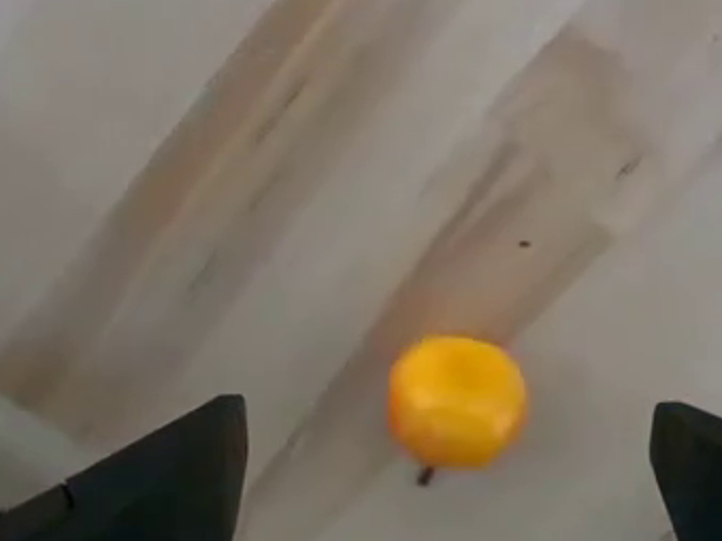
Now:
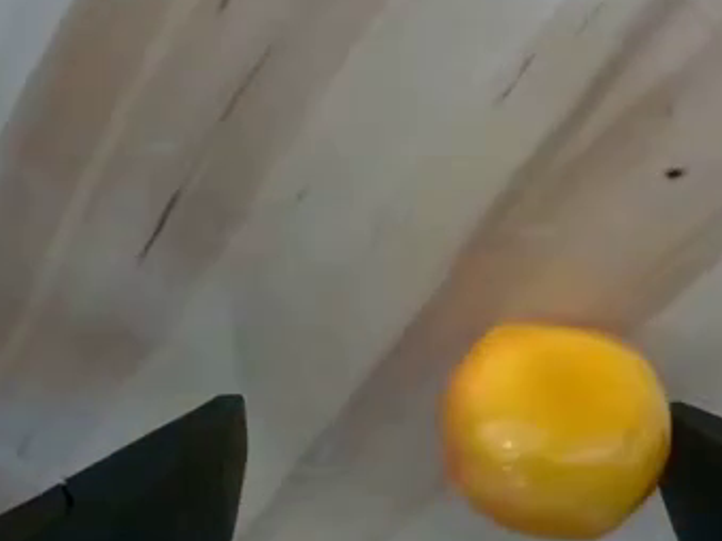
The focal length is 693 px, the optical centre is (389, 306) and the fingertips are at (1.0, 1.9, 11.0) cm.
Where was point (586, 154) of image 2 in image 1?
[470, 234]
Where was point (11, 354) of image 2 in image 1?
[85, 366]
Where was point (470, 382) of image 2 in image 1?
[405, 370]
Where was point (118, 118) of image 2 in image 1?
[183, 208]
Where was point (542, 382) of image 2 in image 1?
[449, 367]
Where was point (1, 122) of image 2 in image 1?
[107, 208]
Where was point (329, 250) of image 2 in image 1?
[309, 294]
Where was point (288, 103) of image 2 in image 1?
[290, 202]
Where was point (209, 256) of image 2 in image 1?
[229, 301]
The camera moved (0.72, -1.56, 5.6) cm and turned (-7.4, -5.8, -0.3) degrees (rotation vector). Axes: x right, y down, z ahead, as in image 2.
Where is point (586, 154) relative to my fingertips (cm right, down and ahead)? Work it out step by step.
Same point in image 1: (470, 234)
Lens distortion: small
Corrected for the turn = (470, 234) rotated by (7.4, 5.8, 0.3) degrees = (546, 140)
Shift in x = 546 − 586 = -40 px
Pixels from centre = 546 − 389 = 157 px
Depth = (focal length × move right − pixels from centre × move ahead) ÷ shift = (693 × 0.72 − 157 × 5.6) ÷ (-40) = (498.96 − 879.2) ÷ (-40) = -380.24 ÷ (-40) = 9.5 cm
Right of the camera = (x − centre x) × depth ÷ focal length = (586 − 389) × 9.5 ÷ 693 = 2.7 cm
Down from the camera = (y − centre y) × depth ÷ focal length = (154 − 306) × 9.5 ÷ 693 = -2.1 cm
From the fingertips = (right, down, depth) − fingertips = (2.7, -2.1, 9.5) − (1.0, 1.9, 11.0) = (1.7, -4.0, -1.5) cm
Between the fingers? no
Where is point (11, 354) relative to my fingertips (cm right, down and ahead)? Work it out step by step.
Same point in image 1: (85, 366)
Lens distortion: small
Corrected for the turn = (85, 366) rotated by (7.4, 5.8, 0.3) degrees = (166, 274)
Shift in x = 166 − 11 = 155 px
Pixels from centre = 166 − 389 = -223 px
Depth = (focal length × move right − pixels from centre × move ahead) ÷ shift = (693 × 0.72 − (-223) × 5.6) ÷ 155 = (498.96 − (-1248.8)) ÷ 155 = 1747.76 ÷ 155 = 11.3 cm
Right of the camera = (x − centre x) × depth ÷ focal length = (11 − 389) × 11.3 ÷ 693 = -6.2 cm
Down from the camera = (y − centre y) × depth ÷ focal length = (354 − 306) × 11.3 ÷ 693 = 0.8 cm
From the fingertips = (right, down, depth) − fingertips = (-6.2, 0.8, 11.3) − (1.0, 1.9, 11.0) = (-7.2, -1.1, 0.3) cm
Between the fingers? no
